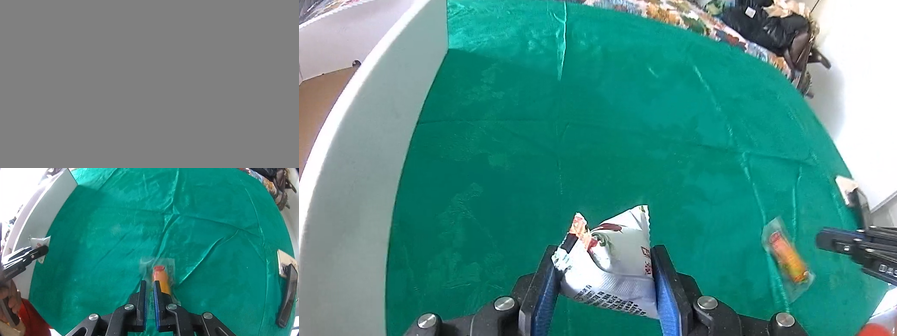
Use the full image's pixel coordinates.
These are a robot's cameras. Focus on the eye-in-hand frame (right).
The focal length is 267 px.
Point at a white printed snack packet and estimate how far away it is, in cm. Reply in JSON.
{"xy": [613, 276], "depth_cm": 9.0}
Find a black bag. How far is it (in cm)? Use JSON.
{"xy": [766, 17], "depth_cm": 95.7}
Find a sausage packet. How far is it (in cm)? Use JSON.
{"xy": [788, 256], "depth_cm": 22.7}
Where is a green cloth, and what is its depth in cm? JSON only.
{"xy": [600, 103], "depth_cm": 29.6}
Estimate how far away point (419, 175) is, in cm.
19.0
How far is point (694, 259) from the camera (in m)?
0.22
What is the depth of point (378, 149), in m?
0.14
